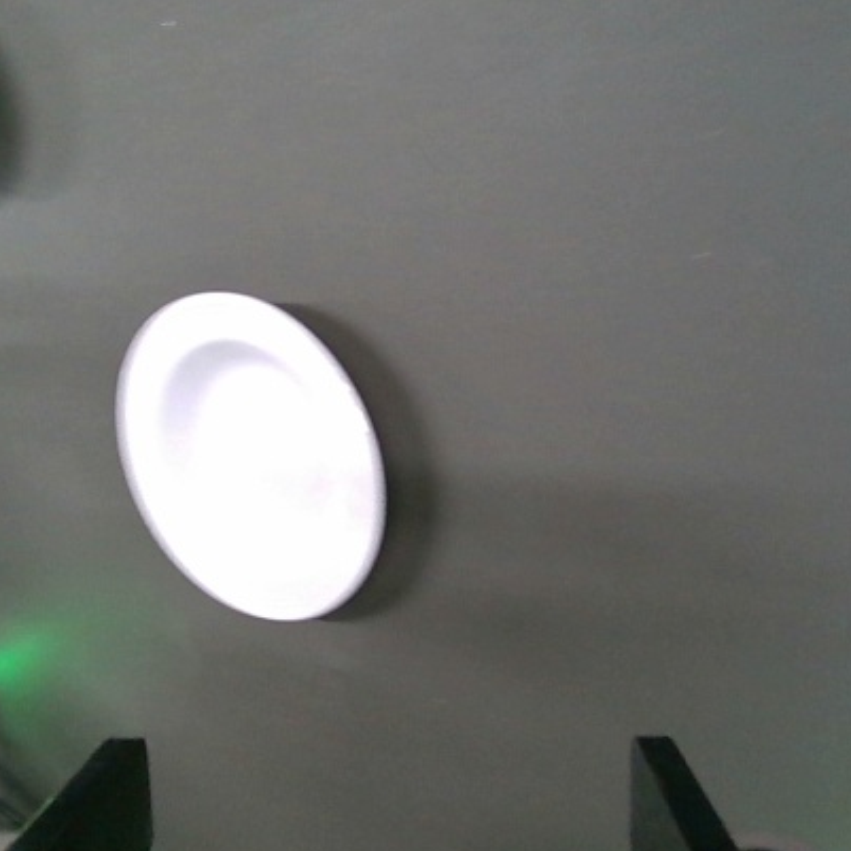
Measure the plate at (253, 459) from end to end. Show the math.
Actual size ≈ 22.2 cm
Edge pixels: (174, 301), (330, 614)
Size in pixels = √((330 − 174)² + (614 − 301)²) = 350 px
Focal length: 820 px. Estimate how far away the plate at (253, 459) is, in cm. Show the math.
Depth = focal length × actual size / size in pixels = 820 × 22.2 / 350 = 52.0 cm
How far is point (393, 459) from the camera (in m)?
0.511
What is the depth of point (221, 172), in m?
0.512
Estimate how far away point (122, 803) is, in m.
0.140
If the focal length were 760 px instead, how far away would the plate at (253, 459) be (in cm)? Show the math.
Depth = focal length × actual size / size in pixels = 760 × 22.2 / 350 = 48.2 cm
